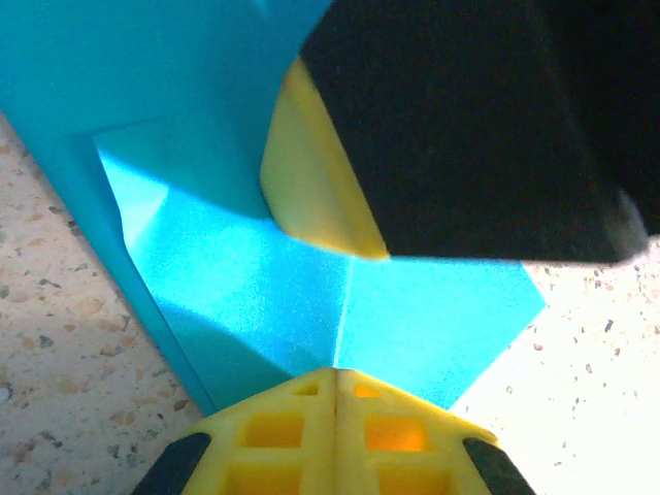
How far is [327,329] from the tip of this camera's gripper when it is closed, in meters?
0.015

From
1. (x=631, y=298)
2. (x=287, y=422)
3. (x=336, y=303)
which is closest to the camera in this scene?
(x=287, y=422)

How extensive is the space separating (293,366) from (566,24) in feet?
0.262

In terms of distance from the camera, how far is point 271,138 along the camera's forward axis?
7.7cm

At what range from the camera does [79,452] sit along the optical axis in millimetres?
76

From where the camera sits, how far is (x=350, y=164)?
63 mm

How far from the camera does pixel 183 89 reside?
0.303 ft

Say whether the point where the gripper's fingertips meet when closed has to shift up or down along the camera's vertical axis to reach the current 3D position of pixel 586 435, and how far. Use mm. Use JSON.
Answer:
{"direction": "down", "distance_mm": 25}

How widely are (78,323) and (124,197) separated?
0.088 ft

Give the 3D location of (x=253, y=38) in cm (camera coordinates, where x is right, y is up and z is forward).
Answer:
(-2.0, 5.3, 10.2)

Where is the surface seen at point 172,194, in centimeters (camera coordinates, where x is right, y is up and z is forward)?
(-3.4, 1.1, 8.8)

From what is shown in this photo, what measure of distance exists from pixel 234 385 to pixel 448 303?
0.061 meters

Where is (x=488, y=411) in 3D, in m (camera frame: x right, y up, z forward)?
(0.044, -0.046, 0.112)

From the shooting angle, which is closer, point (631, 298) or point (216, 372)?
point (216, 372)

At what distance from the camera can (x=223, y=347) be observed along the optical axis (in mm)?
87

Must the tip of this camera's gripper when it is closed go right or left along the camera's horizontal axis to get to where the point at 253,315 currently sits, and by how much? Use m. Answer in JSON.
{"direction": "left", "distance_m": 0.019}

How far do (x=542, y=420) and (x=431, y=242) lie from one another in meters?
0.092

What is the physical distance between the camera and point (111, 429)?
0.258ft

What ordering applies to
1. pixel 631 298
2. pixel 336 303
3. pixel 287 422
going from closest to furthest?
pixel 287 422 < pixel 336 303 < pixel 631 298

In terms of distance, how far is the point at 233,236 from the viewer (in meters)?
0.092

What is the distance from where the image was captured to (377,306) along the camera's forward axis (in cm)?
10.3

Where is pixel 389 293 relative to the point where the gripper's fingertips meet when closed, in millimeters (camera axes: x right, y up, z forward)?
(14, 22, 12)

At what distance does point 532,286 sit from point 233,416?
0.325 feet

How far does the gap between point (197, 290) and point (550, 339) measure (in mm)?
106

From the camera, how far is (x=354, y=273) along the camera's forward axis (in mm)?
102

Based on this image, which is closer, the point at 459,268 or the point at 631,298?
the point at 459,268

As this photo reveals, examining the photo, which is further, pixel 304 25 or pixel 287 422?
pixel 304 25
